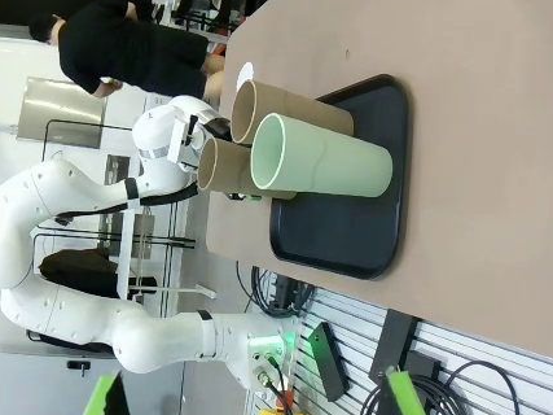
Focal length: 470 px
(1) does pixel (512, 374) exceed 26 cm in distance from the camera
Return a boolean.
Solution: True
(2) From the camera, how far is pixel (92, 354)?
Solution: Pixel (92, 354) sits about 383.6 cm away.
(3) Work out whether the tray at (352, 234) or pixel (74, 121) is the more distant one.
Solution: The more distant is pixel (74, 121).
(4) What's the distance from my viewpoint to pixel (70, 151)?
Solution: 409.9 cm, roughly.
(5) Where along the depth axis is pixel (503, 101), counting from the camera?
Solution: Looks like 42.2 cm.
